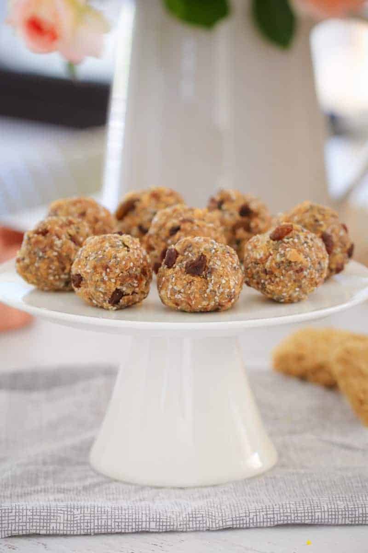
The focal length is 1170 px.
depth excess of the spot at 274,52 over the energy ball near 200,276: 20.7cm.
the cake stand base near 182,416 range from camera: 54.3cm.
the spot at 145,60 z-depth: 72.0cm.
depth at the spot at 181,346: 54.3cm.
